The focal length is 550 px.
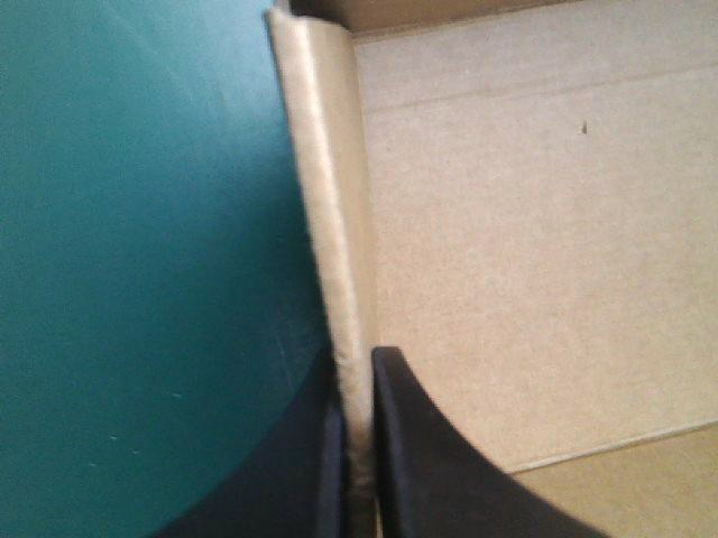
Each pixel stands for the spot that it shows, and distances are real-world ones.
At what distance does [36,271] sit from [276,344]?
0.097 metres

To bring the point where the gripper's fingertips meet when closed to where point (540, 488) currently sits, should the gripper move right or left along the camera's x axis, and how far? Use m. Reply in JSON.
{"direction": "right", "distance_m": 0.075}

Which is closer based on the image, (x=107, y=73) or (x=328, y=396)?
(x=328, y=396)

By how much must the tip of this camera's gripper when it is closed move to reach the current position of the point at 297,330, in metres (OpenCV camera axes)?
(-0.026, 0.006, 0.113)

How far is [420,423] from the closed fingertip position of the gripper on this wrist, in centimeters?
3.6

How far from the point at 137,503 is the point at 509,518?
0.223 meters

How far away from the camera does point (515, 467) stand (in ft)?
0.802

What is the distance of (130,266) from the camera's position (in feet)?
0.727

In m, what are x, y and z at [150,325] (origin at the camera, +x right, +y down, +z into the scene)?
(-0.083, 0.034, 0.226)

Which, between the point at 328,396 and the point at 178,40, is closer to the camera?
the point at 328,396

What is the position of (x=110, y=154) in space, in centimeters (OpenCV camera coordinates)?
(-9.4, -3.4, 21.5)

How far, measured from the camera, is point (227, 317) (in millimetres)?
230

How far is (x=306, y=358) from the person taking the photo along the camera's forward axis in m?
0.235

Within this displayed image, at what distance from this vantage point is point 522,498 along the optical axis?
0.213 feet

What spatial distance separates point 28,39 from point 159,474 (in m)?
0.179

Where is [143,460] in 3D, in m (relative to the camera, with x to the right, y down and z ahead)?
(-0.088, 0.092, 0.234)

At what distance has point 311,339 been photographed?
234mm

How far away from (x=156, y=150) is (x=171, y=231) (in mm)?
32

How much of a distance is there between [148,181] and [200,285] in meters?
0.046

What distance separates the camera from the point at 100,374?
8.93 inches

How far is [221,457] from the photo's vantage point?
23.8cm

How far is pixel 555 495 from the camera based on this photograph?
0.225 m

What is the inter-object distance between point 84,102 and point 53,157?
0.024 metres

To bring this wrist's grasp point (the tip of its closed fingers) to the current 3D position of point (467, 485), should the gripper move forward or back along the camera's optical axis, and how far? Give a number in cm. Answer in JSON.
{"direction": "back", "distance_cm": 5.2}

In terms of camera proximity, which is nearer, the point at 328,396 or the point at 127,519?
the point at 328,396
